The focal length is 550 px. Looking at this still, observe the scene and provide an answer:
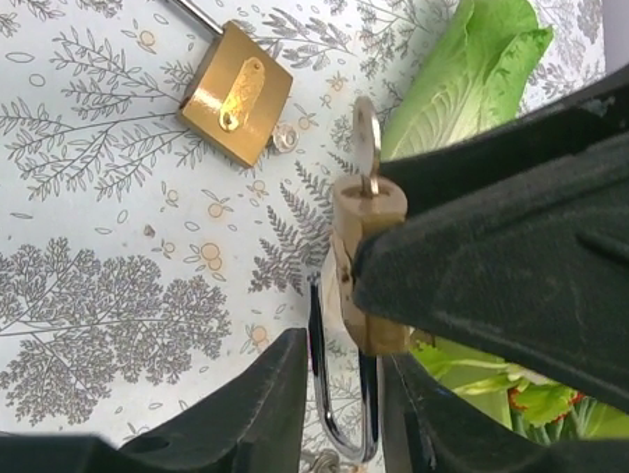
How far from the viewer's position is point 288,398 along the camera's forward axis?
0.10 metres

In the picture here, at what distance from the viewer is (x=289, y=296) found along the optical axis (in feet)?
1.15

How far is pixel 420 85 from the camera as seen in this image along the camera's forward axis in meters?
0.39

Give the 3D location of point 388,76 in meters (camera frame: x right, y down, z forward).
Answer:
(0.055, -0.118, 0.413)

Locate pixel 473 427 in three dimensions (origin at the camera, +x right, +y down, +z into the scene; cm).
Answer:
(2.4, 2.9, 8.0)

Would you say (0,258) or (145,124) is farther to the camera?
(145,124)

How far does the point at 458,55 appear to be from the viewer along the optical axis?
1.260ft

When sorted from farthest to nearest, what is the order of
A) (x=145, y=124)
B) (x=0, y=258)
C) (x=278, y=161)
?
(x=278, y=161) → (x=145, y=124) → (x=0, y=258)

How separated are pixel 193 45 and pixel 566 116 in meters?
0.25

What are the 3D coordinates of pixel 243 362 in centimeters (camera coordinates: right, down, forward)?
(-4.3, 7.6, 32.7)

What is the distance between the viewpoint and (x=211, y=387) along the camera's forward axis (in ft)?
1.03

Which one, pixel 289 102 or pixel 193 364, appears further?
pixel 289 102

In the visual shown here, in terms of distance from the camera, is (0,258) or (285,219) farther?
(285,219)

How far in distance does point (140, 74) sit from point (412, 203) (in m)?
0.23

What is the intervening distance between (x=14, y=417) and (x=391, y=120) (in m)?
0.29

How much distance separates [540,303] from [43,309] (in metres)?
0.24

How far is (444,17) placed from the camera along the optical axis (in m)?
0.46

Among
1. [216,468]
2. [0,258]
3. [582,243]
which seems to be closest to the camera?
[216,468]

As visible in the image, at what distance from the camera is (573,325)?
8.7 cm

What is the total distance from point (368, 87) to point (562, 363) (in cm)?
33.8

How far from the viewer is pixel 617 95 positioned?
0.11 metres

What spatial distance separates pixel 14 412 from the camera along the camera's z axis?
25.2cm

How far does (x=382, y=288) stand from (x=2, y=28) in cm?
25.3
